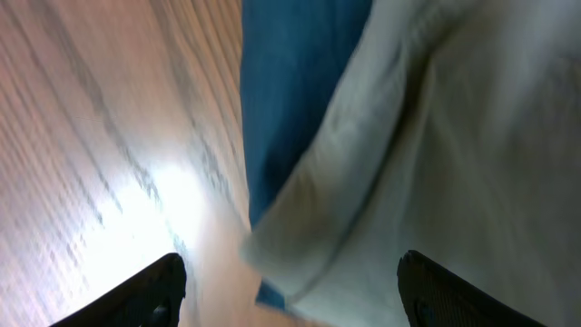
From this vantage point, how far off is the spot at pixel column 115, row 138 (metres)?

About 0.177 m.

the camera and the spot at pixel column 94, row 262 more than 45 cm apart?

No.

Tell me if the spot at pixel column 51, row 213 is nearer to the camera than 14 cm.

No.

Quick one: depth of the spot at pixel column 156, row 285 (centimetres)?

About 7.9 cm.

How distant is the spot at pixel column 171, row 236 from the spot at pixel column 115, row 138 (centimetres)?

About 6.9 cm.

